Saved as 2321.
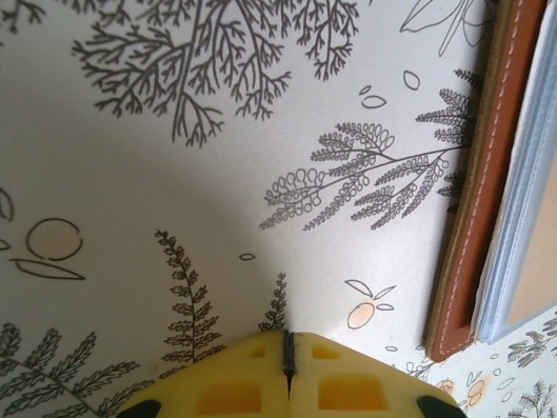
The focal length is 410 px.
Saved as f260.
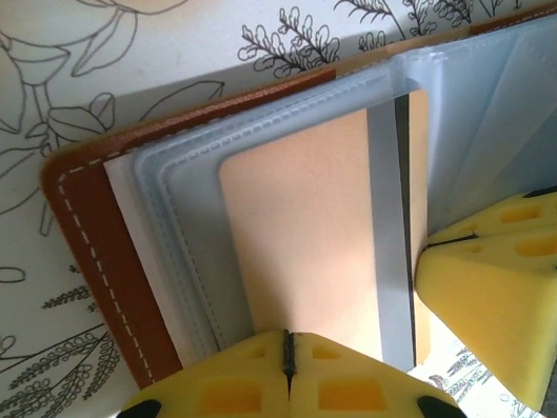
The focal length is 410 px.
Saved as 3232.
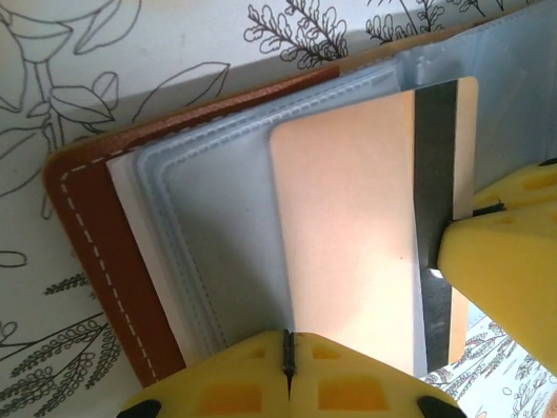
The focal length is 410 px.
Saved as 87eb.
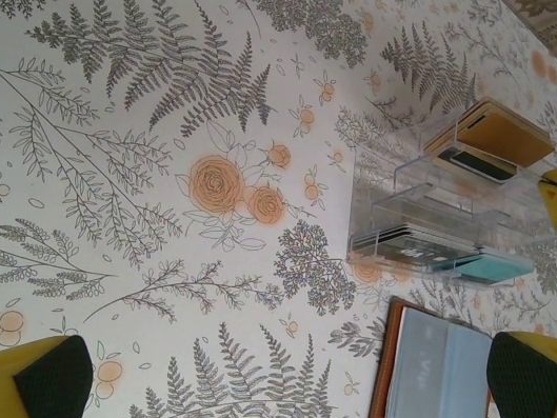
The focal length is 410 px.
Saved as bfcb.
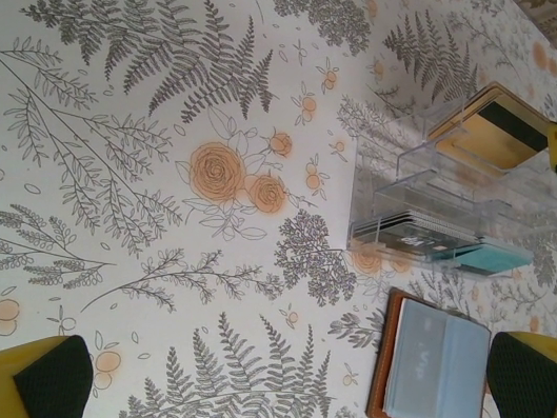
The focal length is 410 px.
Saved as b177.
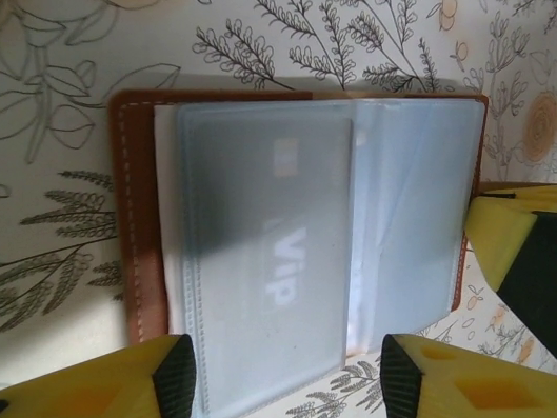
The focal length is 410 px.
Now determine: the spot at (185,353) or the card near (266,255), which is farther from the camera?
The card near (266,255)
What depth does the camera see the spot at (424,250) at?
Roughly 6.5 inches
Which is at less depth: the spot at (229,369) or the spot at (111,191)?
The spot at (111,191)
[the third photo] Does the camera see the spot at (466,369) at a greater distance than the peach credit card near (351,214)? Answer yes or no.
Yes
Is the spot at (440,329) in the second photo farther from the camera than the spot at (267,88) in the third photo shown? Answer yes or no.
Yes
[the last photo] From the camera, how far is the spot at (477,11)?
Roughly 6.5 inches
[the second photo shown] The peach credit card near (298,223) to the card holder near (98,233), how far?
Roughly 1.6 inches
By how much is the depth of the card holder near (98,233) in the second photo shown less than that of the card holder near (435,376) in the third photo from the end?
11.4 inches
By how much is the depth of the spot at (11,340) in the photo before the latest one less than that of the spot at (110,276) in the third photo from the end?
1.3 inches
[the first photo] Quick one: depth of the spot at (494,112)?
Roughly 3.5 inches
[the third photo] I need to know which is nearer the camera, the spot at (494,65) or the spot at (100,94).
The spot at (100,94)
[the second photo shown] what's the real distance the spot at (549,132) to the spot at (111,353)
Roughly 5.6 inches
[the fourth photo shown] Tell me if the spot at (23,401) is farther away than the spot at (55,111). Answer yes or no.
No
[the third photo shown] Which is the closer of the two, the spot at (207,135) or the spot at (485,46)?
The spot at (207,135)
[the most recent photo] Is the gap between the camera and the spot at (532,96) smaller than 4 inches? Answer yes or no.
No
